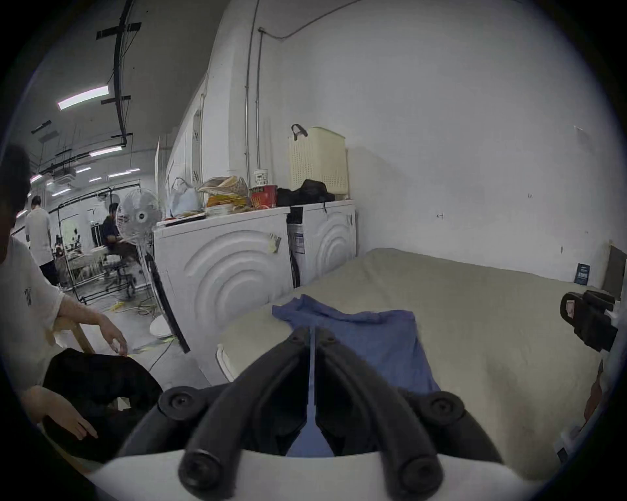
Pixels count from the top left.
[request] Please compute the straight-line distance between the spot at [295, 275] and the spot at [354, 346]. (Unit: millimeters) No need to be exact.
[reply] 604 millimetres
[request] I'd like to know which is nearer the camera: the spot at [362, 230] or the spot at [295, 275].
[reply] The spot at [295, 275]
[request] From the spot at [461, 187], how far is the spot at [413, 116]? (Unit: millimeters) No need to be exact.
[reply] 574 millimetres
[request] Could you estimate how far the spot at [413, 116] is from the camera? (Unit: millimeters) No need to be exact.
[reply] 921 millimetres
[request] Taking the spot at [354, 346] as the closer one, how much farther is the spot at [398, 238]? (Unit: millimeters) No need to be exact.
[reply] 840 millimetres
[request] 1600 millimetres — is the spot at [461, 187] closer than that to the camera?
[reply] Yes
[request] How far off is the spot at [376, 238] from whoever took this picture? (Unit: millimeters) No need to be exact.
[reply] 1373 millimetres
